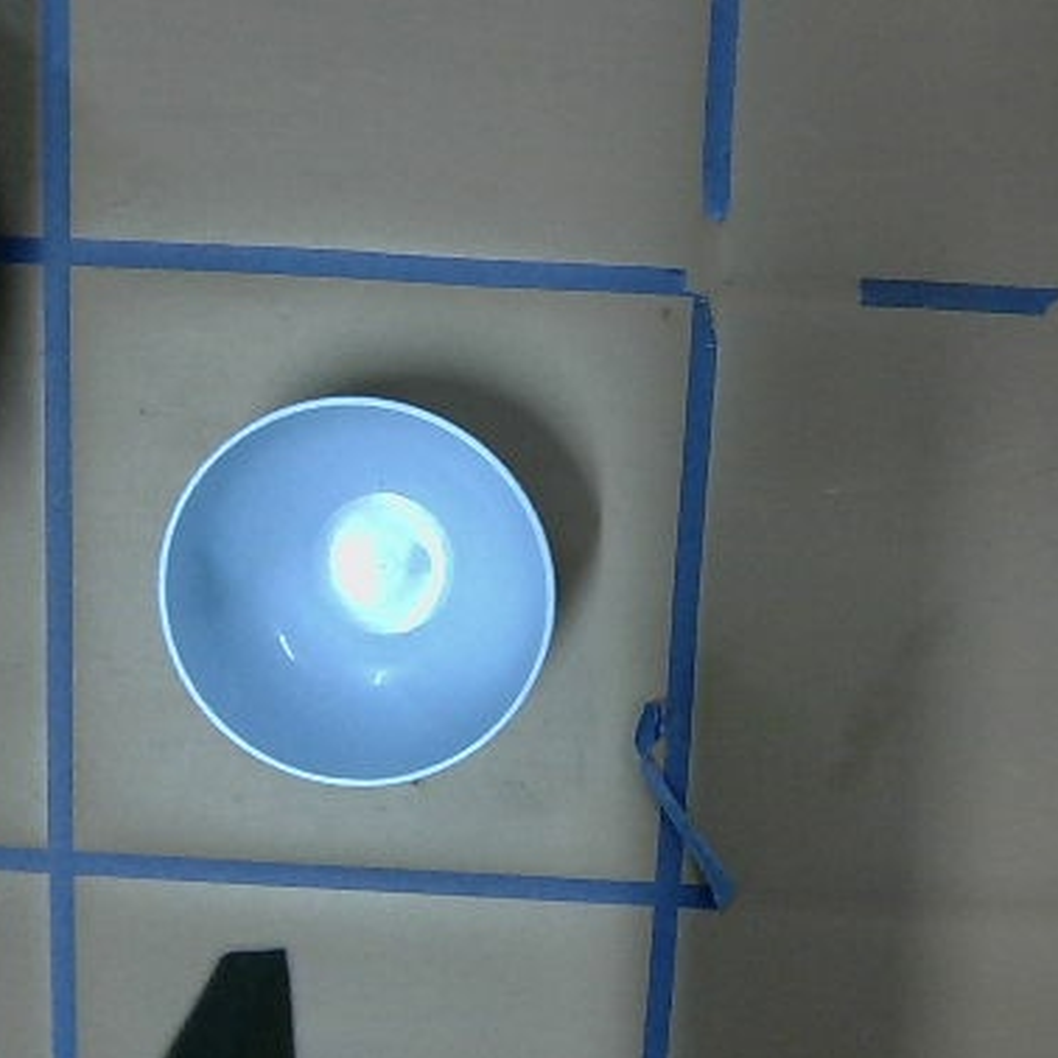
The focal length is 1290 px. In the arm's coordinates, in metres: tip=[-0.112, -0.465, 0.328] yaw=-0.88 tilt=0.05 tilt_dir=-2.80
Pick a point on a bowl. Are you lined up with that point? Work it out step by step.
Bowl: pixel (354, 561)
Going straight down, the gripper lands at: (642, 516)
Error right in the picture ≈ -0.109 m
Error up in the picture ≈ -0.016 m
Picture right, in the arm's axes = (cos(yaw), sin(yaw)) = (cos(-0.88), sin(-0.88)) = (0.637, -0.771)
Picture up, in the arm's axes = (-sin(yaw), cos(yaw)) = (0.771, 0.637)
Move = error right * picture right + error up * picture up = -0.109 * (0.637, -0.771) + (-0.016) * (0.771, 0.637) = (-0.082, 0.074) m
Target = tip + move = (-0.112, -0.465) + (-0.082, 0.074) = (-0.194, -0.391) m
Length of the move = sqrt((-0.082)^2 + 0.074^2) = 0.110 m
Lined up (within 0.02 m)? 0.110 >= 0.02, so no
